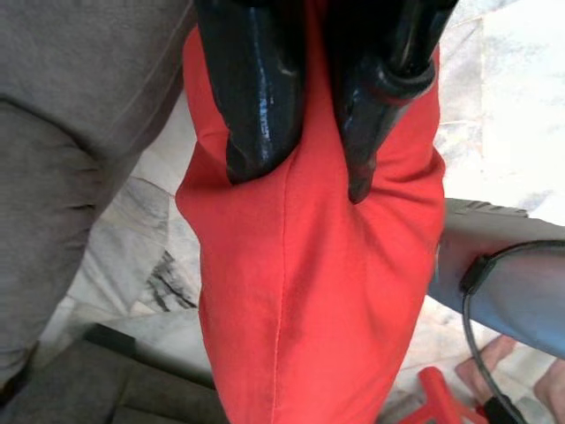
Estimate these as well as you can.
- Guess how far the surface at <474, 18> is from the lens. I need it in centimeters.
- approx. 69.4 cm
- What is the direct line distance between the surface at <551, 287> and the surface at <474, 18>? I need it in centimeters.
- approx. 68.7 cm
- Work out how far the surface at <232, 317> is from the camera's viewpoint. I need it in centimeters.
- approx. 9.4 cm
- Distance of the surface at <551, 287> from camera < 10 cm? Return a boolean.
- false
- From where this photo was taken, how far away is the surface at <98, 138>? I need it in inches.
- approx. 14.4 in
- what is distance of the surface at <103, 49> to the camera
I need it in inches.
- approx. 12.3 in
